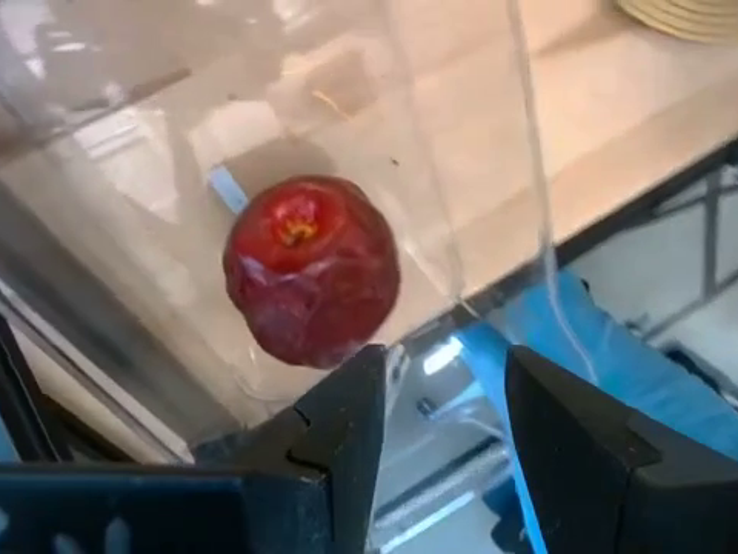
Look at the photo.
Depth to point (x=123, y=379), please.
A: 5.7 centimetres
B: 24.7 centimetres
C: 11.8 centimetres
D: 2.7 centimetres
B
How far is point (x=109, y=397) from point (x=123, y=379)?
1.2 centimetres
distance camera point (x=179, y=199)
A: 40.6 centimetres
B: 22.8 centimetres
B
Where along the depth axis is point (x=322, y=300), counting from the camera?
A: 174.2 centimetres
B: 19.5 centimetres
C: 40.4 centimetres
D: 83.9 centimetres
B
